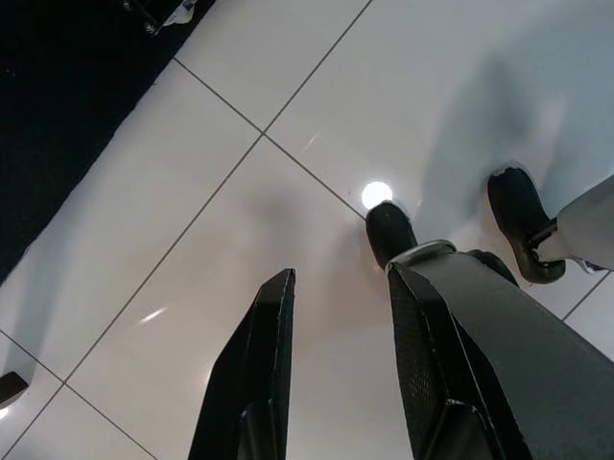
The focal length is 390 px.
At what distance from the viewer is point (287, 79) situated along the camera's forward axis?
61.6cm

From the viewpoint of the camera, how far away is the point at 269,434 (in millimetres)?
70

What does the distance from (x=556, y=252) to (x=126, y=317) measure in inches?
27.66

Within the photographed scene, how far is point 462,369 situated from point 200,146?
0.625m

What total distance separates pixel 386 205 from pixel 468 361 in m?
0.563

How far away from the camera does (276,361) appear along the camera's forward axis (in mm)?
75

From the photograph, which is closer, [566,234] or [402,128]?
[566,234]

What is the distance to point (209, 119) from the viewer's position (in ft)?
2.071

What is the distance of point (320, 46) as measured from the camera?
607 mm

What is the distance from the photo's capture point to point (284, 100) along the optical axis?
0.620 m

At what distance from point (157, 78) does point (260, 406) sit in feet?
2.203

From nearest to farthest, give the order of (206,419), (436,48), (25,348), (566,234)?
(206,419) < (566,234) < (436,48) < (25,348)

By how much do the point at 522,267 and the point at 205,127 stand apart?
55.2 centimetres

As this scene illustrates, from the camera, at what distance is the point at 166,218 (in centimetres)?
65.9

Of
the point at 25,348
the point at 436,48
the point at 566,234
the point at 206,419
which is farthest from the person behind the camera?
the point at 25,348

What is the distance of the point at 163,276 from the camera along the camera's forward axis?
26.74 inches

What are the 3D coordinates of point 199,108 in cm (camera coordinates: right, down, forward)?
(-17.8, -20.1, 63.0)

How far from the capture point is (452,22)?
1.931 feet

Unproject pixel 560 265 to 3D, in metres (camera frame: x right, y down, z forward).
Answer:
(0.380, 0.051, 0.577)

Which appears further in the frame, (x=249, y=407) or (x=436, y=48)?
(x=436, y=48)

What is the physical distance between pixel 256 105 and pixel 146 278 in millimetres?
355

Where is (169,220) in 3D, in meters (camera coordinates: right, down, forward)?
(-0.236, -0.018, 0.659)

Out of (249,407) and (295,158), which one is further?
(295,158)
